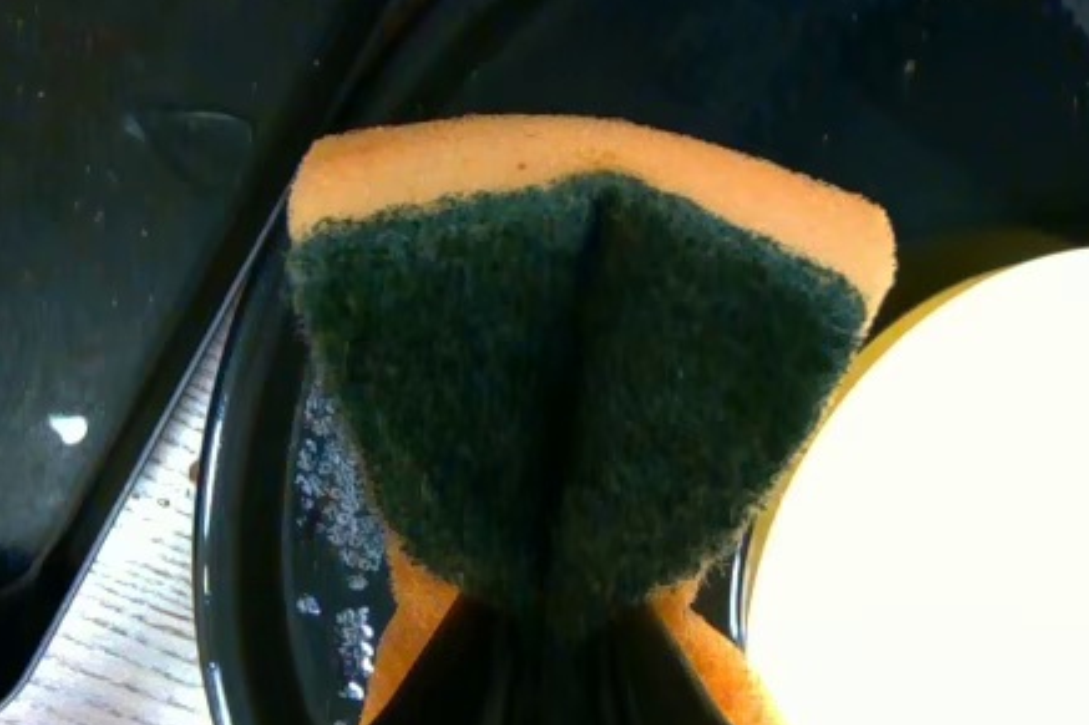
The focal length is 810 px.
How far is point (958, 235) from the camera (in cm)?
21.4
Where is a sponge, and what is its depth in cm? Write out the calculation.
Location: (589, 290)
Endpoints: (559, 636), (600, 122)
Span in pixels = sqrt((600 - 559)**2 + (636 - 122)**2) = 516 px
Real span ~ 4.8 cm
Depth = focal length * real span / span in pixels = 810 * 4.8 / 516 = 7.5 cm
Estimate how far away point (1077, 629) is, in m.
0.25
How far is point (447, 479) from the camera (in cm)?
7.3
